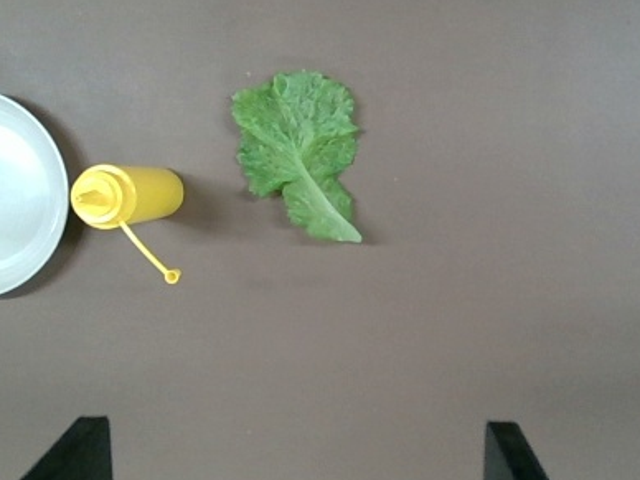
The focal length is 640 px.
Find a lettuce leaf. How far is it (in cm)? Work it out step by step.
Pixel: (299, 131)
Endpoints: (293, 73), (298, 225)
Apparent size = √((298 - 293)² + (225 - 73)²) = 152 px
True size ≈ 13.9 cm
Depth = focal length × true size / apparent size = 640 × 13.9 / 152 = 58.5 cm
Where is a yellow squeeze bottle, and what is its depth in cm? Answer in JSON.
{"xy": [112, 197], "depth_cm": 41.5}
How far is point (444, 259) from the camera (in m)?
0.604
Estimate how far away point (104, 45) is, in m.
0.600
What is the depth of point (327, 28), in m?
0.594
